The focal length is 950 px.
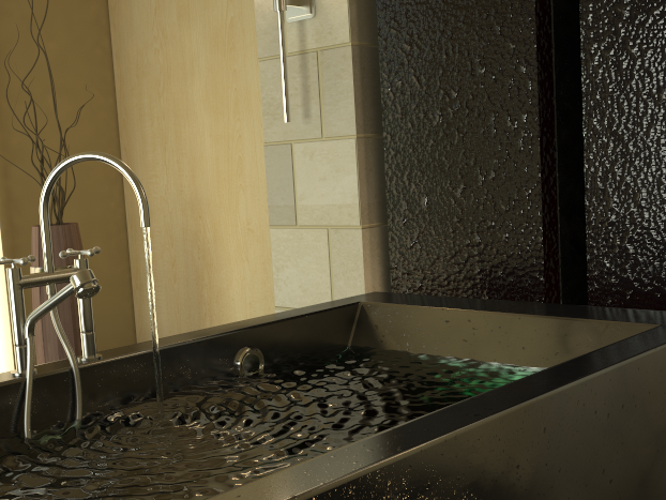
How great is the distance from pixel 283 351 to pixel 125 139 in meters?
2.50

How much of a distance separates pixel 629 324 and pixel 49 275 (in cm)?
129

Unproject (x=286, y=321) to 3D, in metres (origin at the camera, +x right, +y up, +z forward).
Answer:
(-0.12, -0.19, 2.51)

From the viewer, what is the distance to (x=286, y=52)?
10.8ft

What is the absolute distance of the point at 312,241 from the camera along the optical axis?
3.43 metres

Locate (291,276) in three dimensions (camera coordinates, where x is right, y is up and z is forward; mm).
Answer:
(-154, -100, 3522)

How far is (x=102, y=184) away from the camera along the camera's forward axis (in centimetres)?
466

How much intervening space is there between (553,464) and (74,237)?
8.20 feet

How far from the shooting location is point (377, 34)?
330 cm

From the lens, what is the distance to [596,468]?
5.67 feet

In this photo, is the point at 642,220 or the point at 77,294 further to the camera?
the point at 642,220

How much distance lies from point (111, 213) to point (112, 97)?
572mm

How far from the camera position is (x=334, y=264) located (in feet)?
11.1

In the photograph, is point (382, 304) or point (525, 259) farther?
point (525, 259)

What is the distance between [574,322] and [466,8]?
1121 mm

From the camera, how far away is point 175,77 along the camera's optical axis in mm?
4373

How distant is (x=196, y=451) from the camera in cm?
177

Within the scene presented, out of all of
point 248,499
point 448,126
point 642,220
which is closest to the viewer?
point 248,499

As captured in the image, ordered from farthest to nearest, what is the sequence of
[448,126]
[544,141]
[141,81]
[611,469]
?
[141,81]
[448,126]
[544,141]
[611,469]

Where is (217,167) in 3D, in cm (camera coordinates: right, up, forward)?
(-51, 37, 424)

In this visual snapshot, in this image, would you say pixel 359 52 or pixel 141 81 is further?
pixel 141 81

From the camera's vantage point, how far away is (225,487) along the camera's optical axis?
1550mm

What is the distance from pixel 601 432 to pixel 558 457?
15 cm
